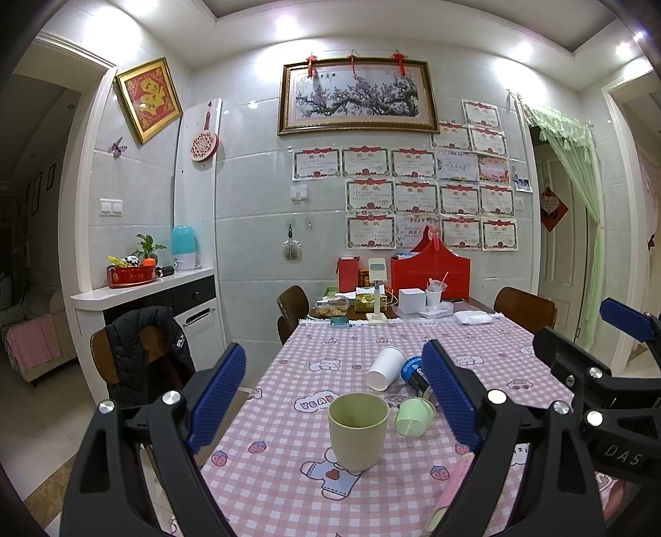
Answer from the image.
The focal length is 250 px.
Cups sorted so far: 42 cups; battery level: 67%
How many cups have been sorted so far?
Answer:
So far, 42 cups have been sorted.
Range to the pale green cup at x=357, y=430 (m)? Number only.
Answer:
0.26
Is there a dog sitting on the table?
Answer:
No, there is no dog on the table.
Which is closer to where the photo was taken from, the pink checked tablecloth at x=289, y=488 or the spot at x=298, y=91?
Answer:
pink checked tablecloth at x=289, y=488
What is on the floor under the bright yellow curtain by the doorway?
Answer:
The curtain is pale green, not yellow.
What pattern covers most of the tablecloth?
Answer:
Pink and white checks
